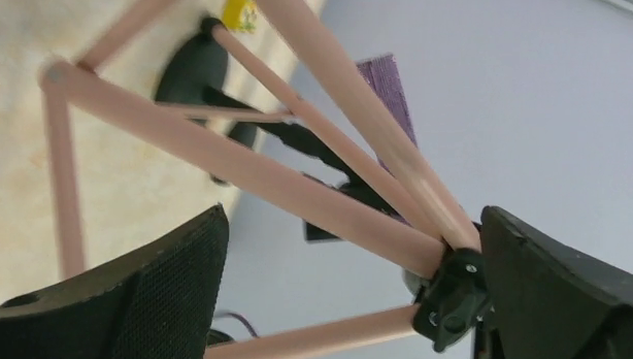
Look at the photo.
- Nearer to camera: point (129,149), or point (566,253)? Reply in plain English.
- Between point (129,149) and point (566,253), the one that comes first in depth is point (566,253).
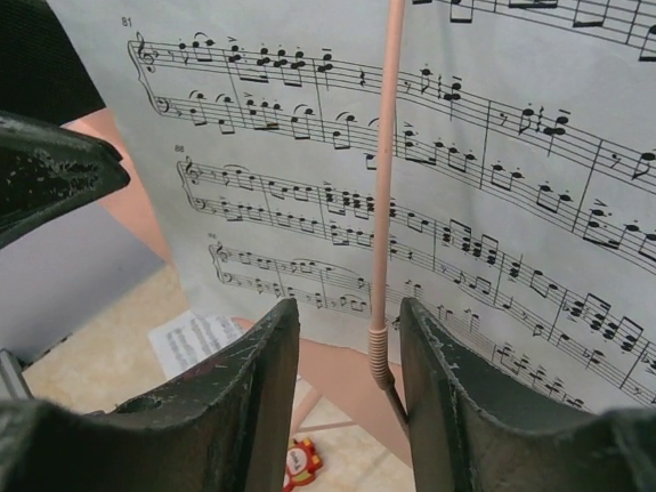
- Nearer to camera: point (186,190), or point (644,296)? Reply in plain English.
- Between point (186,190) and point (644,296), the one that comes first in depth is point (644,296).
